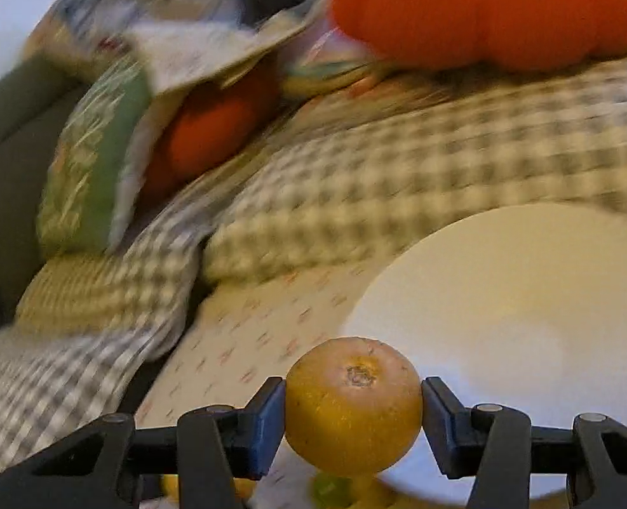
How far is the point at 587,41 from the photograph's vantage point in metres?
0.350

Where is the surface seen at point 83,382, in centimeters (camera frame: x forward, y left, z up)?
(42.6, 23.5, -12.5)

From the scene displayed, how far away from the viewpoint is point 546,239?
28.8cm

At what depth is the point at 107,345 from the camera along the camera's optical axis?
46.4 centimetres

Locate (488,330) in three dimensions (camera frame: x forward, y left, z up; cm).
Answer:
(29.2, -11.4, -5.0)

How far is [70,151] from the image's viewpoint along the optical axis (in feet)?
1.906

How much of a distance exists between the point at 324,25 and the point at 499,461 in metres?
0.657

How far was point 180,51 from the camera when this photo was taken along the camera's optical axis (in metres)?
0.600

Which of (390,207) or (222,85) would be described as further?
(222,85)

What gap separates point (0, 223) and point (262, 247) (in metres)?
0.655

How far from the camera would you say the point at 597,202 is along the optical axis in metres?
0.303

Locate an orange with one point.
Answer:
(354, 413)

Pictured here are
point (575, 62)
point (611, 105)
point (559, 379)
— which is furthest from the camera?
point (575, 62)

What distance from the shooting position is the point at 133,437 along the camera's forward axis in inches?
3.40

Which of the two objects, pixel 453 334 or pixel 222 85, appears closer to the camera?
pixel 453 334

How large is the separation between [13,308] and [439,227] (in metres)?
0.812

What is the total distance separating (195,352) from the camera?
1.494 feet

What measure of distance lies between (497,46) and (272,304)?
0.323 meters
